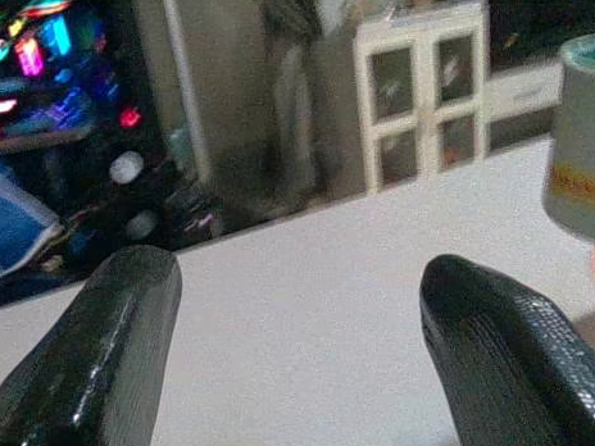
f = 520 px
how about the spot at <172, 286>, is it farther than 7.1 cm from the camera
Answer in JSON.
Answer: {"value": true}
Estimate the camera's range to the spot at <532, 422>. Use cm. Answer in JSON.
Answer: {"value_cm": 6.6}
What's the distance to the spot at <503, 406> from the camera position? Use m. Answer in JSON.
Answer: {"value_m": 0.073}
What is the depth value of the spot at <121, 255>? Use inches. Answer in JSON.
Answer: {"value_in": 3.5}
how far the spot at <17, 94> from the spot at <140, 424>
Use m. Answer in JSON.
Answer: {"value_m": 1.125}
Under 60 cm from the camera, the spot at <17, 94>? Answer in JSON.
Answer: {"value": false}
